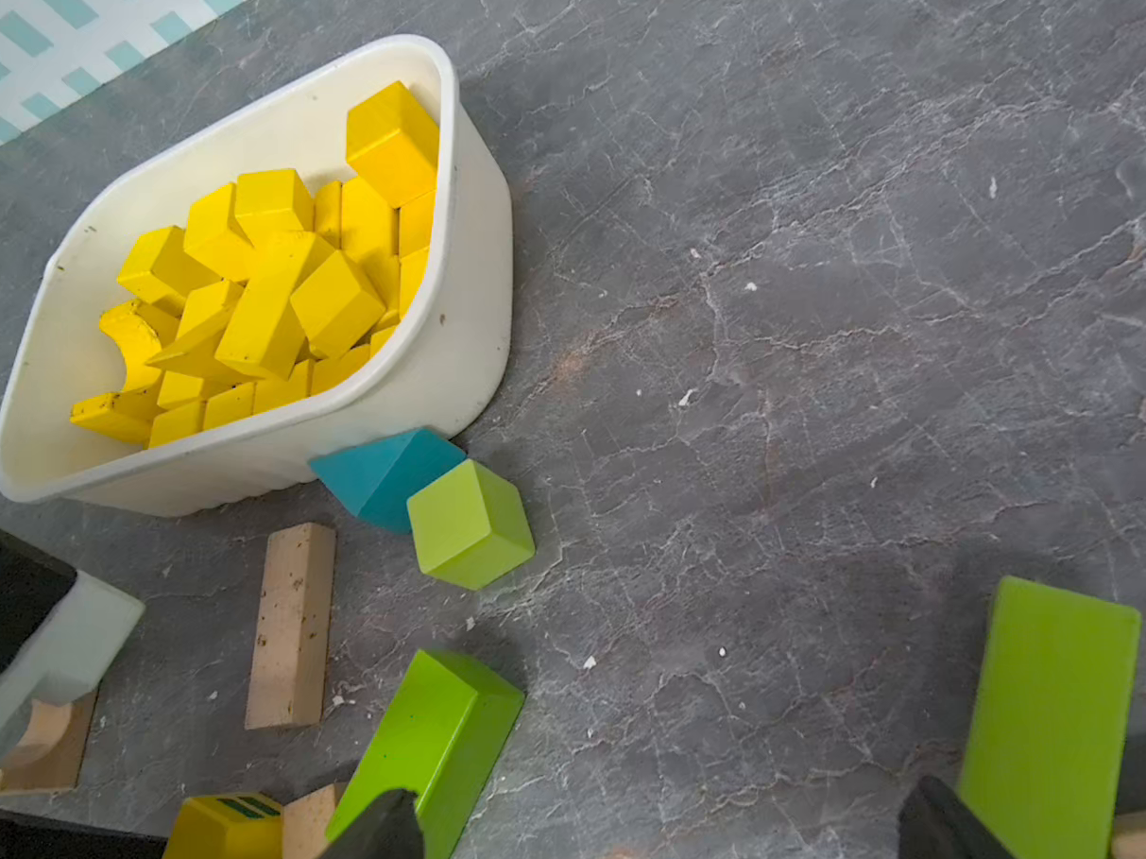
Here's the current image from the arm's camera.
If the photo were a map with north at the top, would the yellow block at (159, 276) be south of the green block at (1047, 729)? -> no
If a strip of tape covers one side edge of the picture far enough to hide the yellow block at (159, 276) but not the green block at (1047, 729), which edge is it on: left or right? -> left
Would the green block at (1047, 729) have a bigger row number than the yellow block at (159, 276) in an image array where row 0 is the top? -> yes
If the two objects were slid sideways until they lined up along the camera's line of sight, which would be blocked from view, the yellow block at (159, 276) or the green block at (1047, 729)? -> the yellow block
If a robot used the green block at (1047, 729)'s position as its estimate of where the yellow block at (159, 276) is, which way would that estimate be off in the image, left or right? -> right
